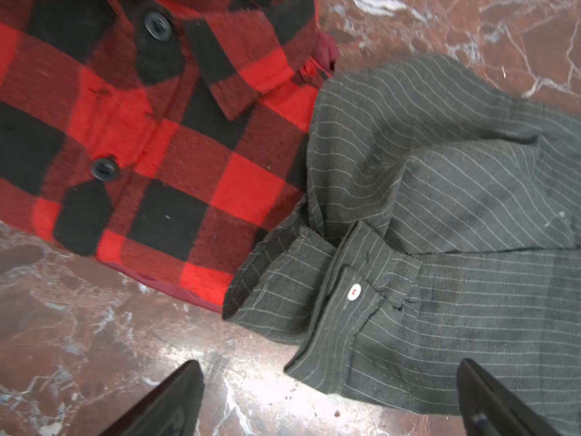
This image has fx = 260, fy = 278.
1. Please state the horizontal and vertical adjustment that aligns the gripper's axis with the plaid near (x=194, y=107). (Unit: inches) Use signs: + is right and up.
[-3.3, 3.1]
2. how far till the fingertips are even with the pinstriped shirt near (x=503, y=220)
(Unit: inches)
6.3
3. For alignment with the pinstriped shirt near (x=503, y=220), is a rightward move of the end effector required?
Yep.
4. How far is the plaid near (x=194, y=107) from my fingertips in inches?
6.6
